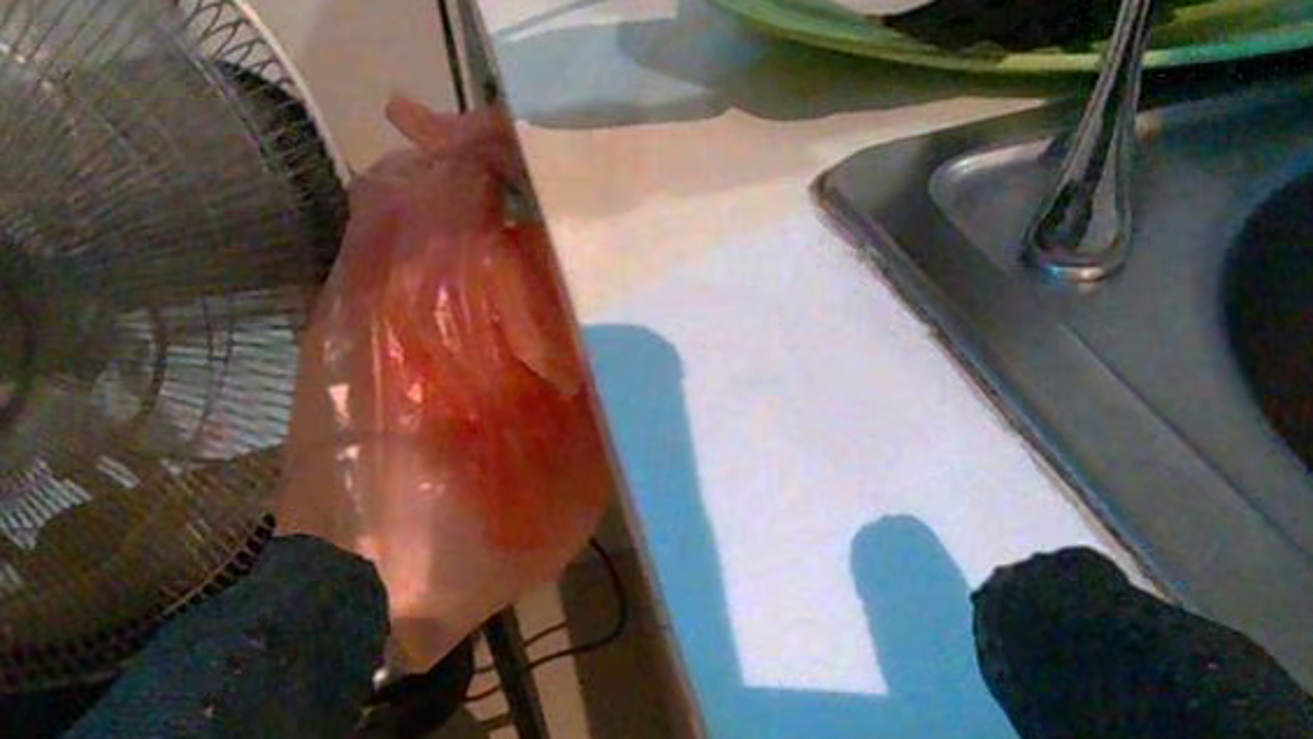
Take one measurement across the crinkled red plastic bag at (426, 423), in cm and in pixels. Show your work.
Actual span ~ 24.9 cm
Opposite edges: (364, 175), (476, 623)
Apparent span = sqrt((476 - 364)**2 + (623 - 175)**2) = 462 px
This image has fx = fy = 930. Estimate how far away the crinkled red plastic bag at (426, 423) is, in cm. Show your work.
Depth = focal length * actual span / apparent span = 930 * 24.9 / 462 = 50.1 cm
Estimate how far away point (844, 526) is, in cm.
15.5
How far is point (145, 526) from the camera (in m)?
0.544
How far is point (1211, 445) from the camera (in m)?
0.150
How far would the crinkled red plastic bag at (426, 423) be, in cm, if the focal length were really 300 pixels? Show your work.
Depth = focal length * actual span / apparent span = 300 * 24.9 / 462 = 16.2 cm
